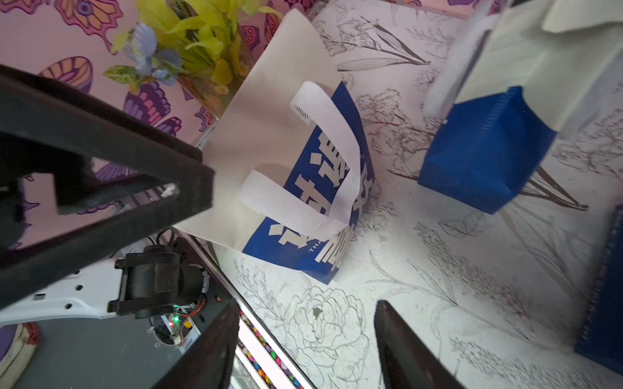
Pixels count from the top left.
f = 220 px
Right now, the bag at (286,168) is 11 cm from the gripper tips.
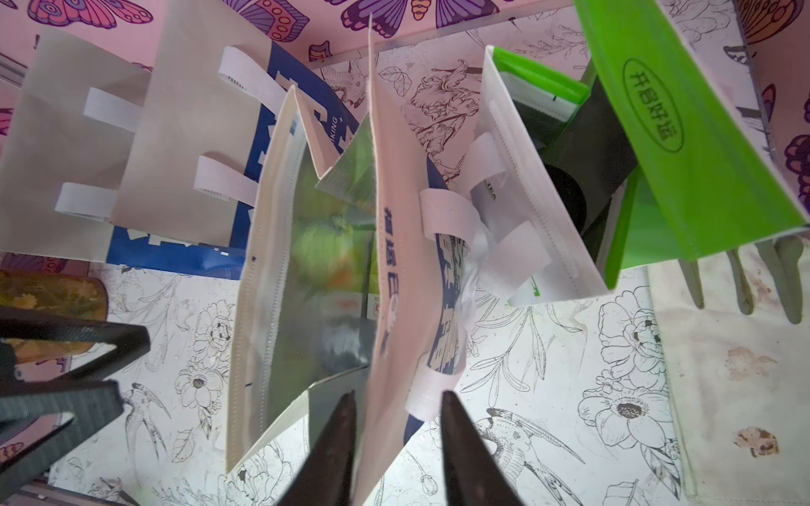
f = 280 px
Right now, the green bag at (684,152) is 14 cm from the gripper tips.
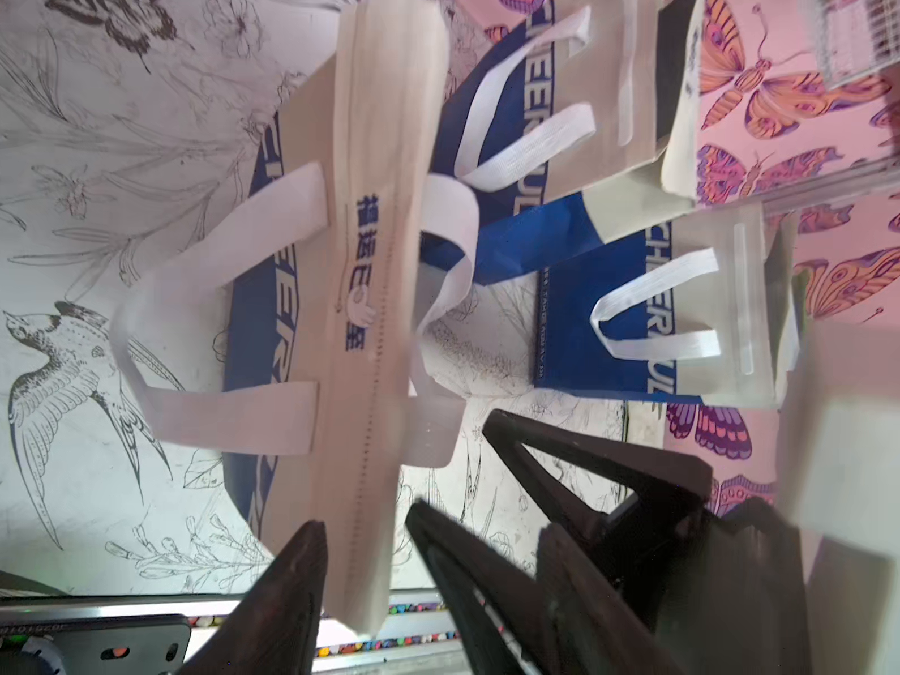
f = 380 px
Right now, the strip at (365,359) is 6 cm from the gripper tips.
